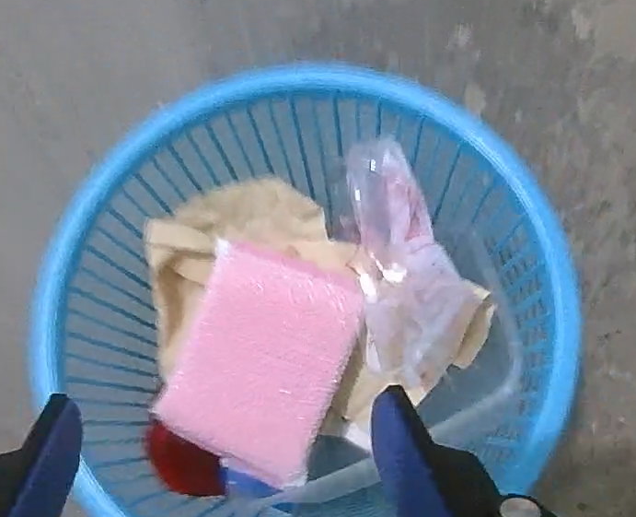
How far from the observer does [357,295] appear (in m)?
0.267

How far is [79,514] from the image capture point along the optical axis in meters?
0.417

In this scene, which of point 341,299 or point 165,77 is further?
point 165,77

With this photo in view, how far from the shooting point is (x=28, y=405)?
452mm

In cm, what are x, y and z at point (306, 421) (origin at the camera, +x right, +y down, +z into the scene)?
(-0.4, 7.4, 25.0)

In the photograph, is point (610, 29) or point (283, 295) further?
point (610, 29)

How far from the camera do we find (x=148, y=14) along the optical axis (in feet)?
1.887

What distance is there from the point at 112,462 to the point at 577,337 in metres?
0.214

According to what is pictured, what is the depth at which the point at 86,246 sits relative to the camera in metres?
0.263

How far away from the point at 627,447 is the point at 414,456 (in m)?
0.398

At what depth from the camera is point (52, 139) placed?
0.537 metres

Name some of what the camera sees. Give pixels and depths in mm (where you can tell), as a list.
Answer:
- blue basket (533,243): 239 mm
- clear bag (398,263)

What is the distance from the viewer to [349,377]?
0.880 feet

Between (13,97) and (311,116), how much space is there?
0.454 meters

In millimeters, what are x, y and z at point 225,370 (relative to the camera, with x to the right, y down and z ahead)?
(-43, 52, 259)

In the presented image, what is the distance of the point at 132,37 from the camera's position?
56.7cm

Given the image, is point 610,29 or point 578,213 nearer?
point 578,213

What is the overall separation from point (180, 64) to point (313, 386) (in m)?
0.411
